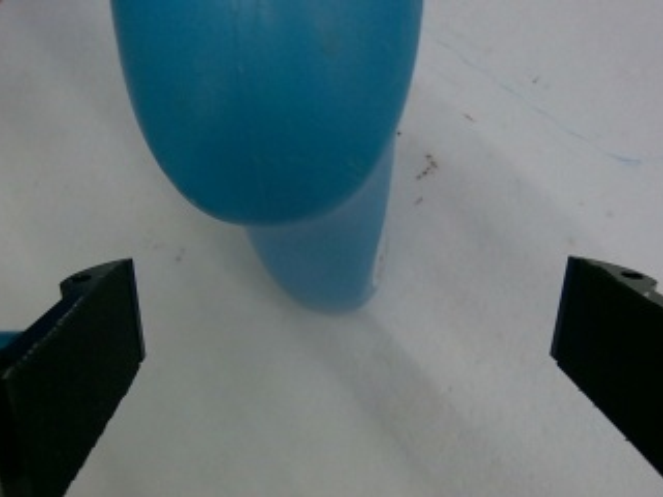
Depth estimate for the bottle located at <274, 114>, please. 6.5 cm.
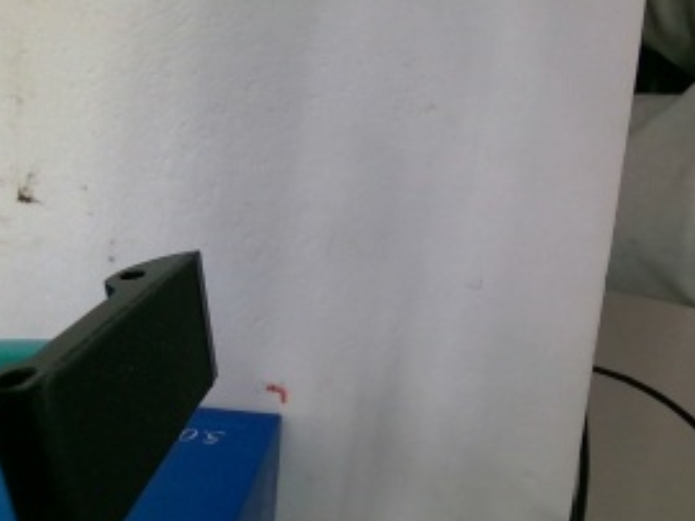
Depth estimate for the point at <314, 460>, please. 26.5 cm.
